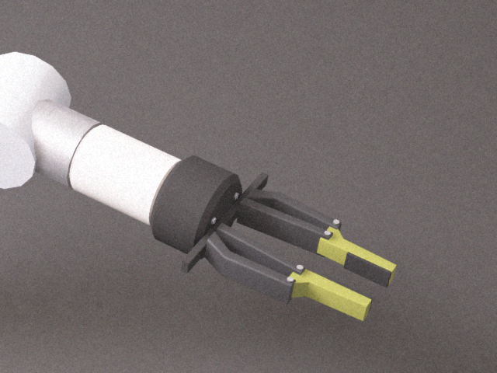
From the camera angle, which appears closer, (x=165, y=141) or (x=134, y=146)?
(x=134, y=146)

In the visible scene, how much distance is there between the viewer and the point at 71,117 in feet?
3.82

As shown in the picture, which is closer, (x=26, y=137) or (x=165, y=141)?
(x=26, y=137)

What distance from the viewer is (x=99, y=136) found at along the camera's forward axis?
3.781ft

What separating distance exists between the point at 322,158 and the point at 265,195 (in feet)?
1.14

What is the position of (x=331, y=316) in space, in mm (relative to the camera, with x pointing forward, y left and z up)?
(1350, -71, -112)

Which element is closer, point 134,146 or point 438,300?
point 134,146

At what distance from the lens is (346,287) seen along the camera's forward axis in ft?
3.59

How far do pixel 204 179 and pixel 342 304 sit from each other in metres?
0.13

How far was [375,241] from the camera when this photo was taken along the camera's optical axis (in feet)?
4.65

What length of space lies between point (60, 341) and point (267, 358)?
0.17 metres

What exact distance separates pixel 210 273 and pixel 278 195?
0.24 meters

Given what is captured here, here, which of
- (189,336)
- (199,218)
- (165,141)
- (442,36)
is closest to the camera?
(199,218)

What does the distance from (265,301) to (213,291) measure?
0.05 meters

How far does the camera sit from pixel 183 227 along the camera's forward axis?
1.12 metres

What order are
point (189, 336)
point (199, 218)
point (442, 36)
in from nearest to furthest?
1. point (199, 218)
2. point (189, 336)
3. point (442, 36)

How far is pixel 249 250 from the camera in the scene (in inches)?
43.76

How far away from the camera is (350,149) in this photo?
1.50 m

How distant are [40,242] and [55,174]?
0.26 m

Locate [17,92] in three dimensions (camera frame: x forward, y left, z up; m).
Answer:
(1.167, 0.172, 0.069)

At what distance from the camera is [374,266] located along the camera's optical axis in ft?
3.66

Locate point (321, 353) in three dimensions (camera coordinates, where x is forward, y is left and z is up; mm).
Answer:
(1319, -62, -141)

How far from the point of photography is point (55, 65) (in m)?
1.59
